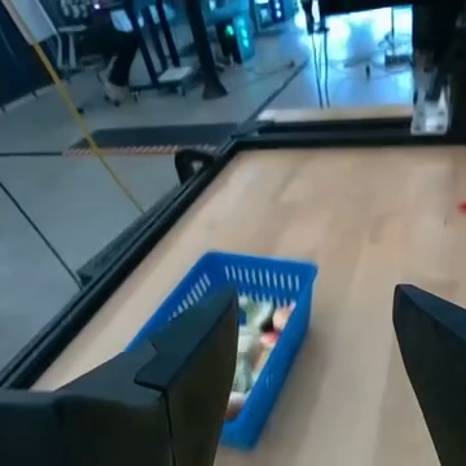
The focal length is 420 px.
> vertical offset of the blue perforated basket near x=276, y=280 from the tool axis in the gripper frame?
down 10.6cm
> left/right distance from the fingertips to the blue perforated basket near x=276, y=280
left 1.6cm
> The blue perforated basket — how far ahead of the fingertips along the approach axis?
23.8cm
